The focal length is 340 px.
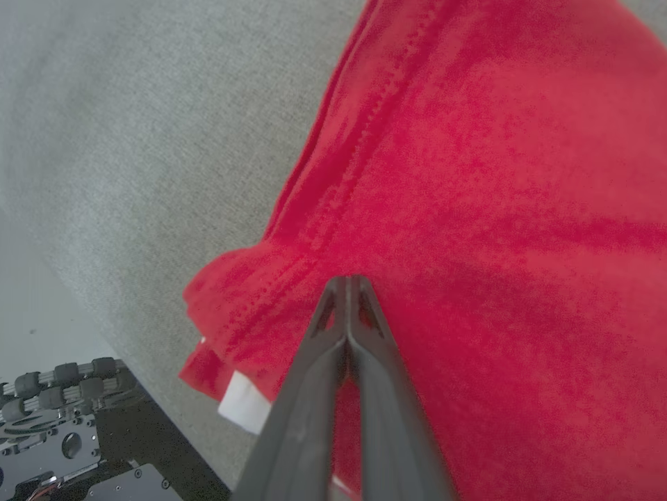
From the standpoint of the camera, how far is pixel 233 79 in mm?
155

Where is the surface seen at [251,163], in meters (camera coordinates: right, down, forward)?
(-0.032, -0.034, 0.140)

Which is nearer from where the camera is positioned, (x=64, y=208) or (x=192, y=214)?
(x=192, y=214)

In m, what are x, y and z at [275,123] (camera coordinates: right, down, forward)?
(-0.023, -0.050, 0.140)

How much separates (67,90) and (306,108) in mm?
152

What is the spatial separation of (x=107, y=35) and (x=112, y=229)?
116mm

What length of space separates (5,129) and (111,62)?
0.086 metres

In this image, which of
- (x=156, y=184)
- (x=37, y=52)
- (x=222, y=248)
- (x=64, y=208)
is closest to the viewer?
(x=222, y=248)

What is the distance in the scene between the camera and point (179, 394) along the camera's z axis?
0.139 m

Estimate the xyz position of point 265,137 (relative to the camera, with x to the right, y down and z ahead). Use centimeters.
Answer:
(-2.7, -4.4, 14.0)

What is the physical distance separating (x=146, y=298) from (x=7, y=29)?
0.805 feet

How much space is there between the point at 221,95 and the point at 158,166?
4.1 centimetres

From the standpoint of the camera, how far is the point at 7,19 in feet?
0.827

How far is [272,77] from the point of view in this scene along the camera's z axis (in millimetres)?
148

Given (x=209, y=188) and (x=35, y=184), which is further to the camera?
(x=35, y=184)

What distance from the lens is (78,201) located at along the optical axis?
0.175m

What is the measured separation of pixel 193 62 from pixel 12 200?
0.132 metres

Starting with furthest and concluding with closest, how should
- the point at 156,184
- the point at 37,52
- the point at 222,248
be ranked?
the point at 37,52 > the point at 156,184 > the point at 222,248

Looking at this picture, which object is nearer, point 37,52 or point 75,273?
point 75,273

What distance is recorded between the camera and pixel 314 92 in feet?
0.453

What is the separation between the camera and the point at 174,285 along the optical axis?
0.141 metres

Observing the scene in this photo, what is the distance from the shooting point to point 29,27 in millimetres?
234

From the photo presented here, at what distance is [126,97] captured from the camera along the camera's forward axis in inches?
7.02
